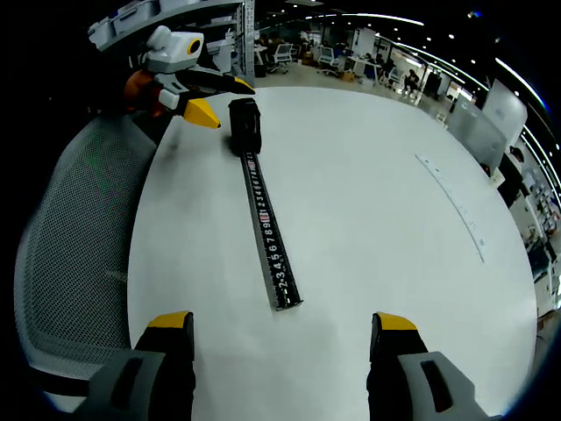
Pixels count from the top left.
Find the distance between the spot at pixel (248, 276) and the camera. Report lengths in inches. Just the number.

7.3

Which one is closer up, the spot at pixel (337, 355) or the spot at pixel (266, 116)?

spot at pixel (337, 355)

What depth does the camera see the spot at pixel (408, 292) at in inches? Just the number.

7.0

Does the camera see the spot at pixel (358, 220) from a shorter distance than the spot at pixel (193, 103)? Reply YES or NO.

NO.

